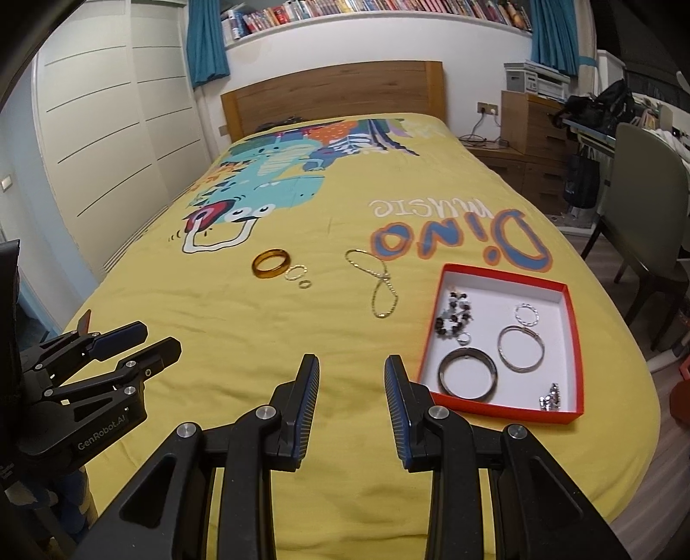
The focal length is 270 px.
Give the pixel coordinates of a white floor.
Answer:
(666, 420)

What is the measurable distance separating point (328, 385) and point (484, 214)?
1.626 ft

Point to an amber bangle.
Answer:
[268, 264]

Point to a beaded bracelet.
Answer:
[452, 317]

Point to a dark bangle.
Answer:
(467,374)

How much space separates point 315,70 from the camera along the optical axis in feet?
4.269

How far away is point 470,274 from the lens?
0.369 metres

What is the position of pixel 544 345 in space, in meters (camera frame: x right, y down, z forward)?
(0.262, 0.070, 0.287)

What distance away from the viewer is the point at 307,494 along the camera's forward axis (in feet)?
0.675

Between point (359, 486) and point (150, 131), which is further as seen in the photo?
point (150, 131)

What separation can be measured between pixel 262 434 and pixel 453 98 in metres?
2.064

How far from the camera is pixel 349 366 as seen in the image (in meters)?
0.317

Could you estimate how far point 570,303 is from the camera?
11.14 inches

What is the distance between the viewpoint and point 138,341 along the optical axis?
0.542 ft

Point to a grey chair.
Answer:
(646, 194)

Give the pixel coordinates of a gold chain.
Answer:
(385, 275)

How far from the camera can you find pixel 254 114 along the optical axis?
4.974ft

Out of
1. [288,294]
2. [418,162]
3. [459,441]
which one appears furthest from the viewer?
[418,162]

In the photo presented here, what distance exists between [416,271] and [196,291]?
0.416 meters

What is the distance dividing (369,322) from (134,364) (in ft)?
0.954

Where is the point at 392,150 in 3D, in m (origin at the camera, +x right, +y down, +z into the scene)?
(0.173, -0.611, 1.005)

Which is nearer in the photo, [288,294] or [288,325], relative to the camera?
[288,325]

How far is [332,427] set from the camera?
264mm
